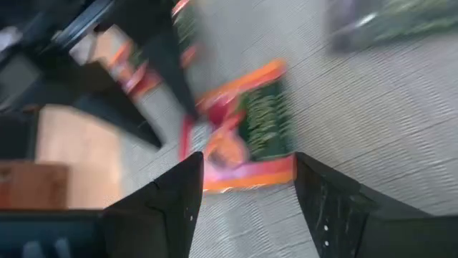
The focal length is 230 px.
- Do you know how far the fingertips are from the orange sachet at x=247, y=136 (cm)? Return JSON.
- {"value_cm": 2.0}
